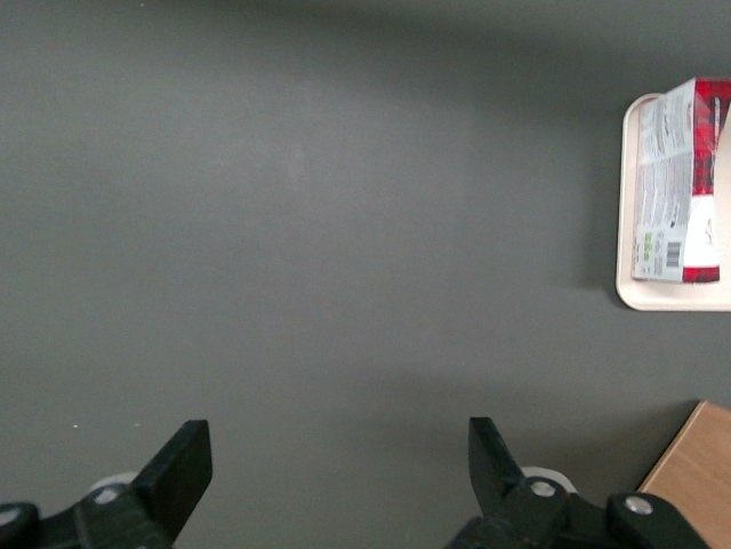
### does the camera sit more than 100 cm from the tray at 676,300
no

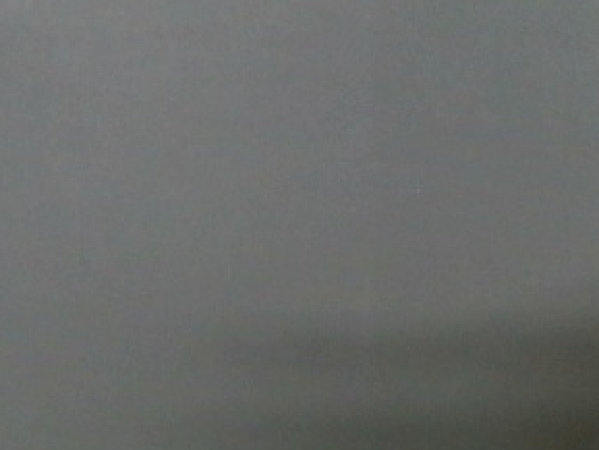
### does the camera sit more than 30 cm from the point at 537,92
yes

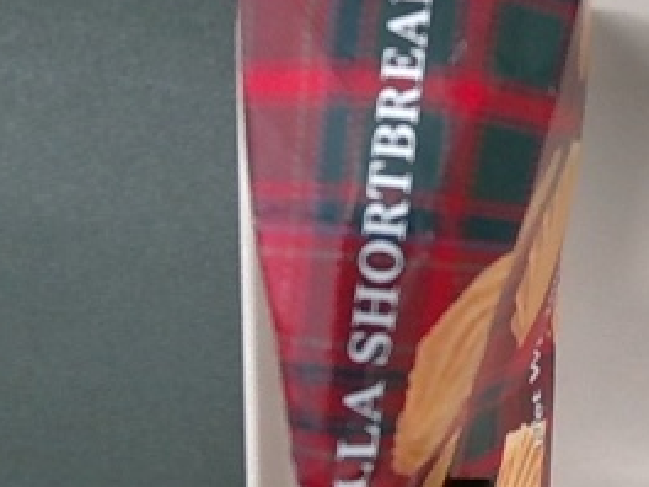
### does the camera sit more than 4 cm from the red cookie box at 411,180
yes

